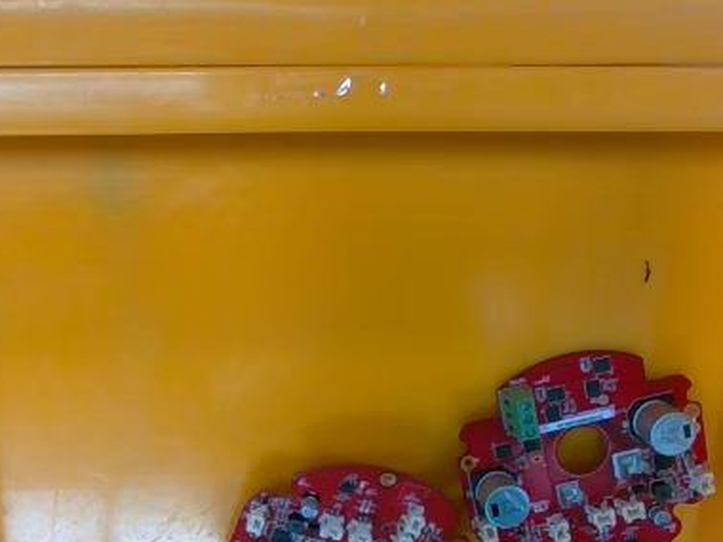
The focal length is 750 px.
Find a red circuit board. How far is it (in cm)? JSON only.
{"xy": [628, 504], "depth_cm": 27.8}
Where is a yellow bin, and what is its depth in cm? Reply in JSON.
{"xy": [105, 212], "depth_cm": 24.7}
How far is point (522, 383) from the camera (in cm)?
27.2
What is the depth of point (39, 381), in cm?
26.9
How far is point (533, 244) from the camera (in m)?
0.256
